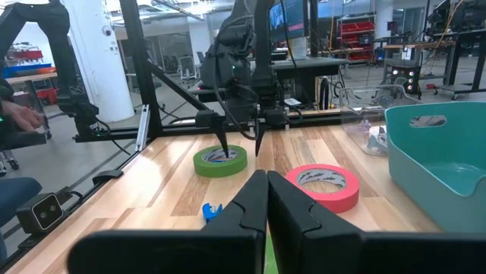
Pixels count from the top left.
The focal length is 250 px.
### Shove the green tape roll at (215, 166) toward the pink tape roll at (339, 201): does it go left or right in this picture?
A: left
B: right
B: right

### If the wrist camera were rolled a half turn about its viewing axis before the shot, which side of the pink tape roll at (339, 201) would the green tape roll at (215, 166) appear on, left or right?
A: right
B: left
A: right

